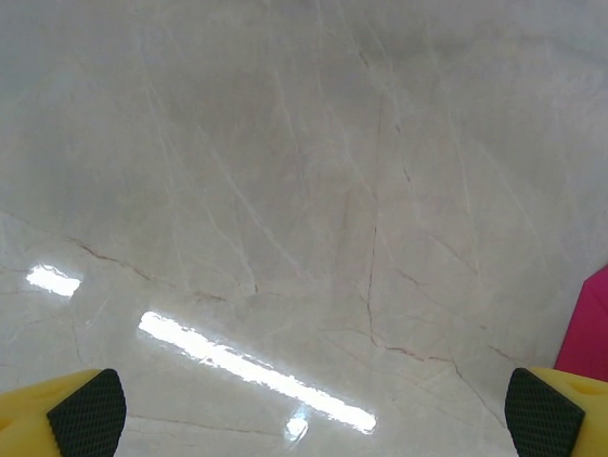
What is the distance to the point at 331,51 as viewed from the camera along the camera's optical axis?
12.6cm

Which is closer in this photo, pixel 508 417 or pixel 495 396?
pixel 508 417

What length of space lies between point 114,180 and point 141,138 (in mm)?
15

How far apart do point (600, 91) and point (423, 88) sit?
0.066m

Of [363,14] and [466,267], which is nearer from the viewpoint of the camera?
[363,14]

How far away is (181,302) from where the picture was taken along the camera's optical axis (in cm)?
13.8

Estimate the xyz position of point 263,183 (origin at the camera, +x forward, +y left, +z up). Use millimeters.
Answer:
(133, 12, 14)

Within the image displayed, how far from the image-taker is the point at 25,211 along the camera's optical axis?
4.82 inches

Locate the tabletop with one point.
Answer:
[295,164]

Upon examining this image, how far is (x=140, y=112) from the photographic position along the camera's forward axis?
0.398 ft

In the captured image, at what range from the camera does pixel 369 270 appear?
14.7cm

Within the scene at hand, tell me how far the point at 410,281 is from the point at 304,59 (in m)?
0.082

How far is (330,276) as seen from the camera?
0.475 ft

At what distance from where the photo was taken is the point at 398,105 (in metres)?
0.134

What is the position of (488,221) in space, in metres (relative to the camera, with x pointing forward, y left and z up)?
(0.150, -0.066, 0.002)

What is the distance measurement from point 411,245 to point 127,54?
10.6 cm

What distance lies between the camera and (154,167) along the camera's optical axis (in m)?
0.126

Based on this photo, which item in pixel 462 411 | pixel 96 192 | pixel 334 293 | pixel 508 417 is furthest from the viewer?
pixel 462 411
